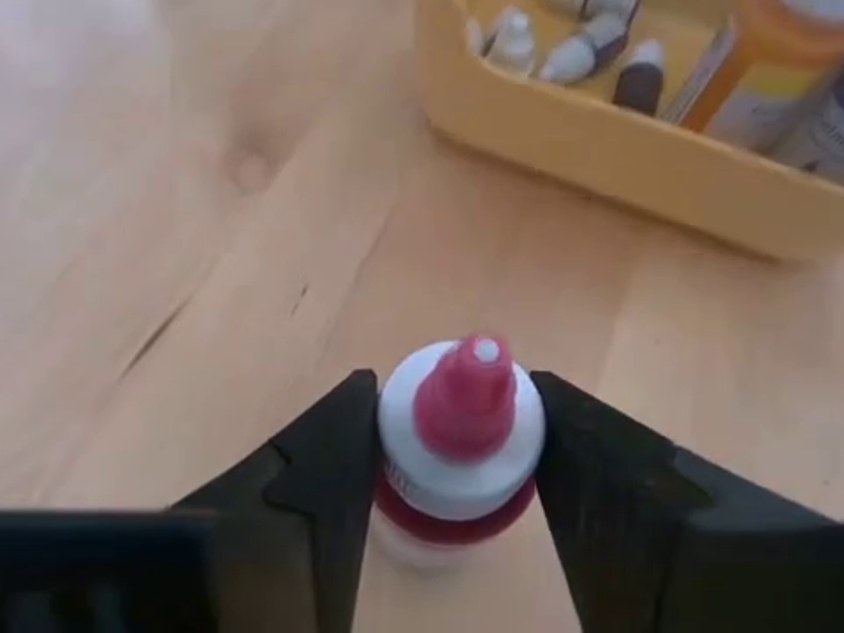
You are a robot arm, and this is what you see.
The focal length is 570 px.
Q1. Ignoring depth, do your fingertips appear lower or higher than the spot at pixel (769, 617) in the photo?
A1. The fingertips are higher in the photo.

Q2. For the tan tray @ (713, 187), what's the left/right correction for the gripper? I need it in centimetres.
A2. Looks like 9.6 cm to the right.

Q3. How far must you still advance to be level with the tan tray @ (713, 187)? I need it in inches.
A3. Roughly 3.7 in ahead of the tips.

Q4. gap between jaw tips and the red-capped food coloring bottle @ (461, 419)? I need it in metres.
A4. Something like 0.026 m.

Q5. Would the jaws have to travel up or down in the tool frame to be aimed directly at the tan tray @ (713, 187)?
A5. It's up in the gripper's frame.

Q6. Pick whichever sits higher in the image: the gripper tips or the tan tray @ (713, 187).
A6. In the image, the tan tray @ (713, 187) appears higher than the gripper tips.

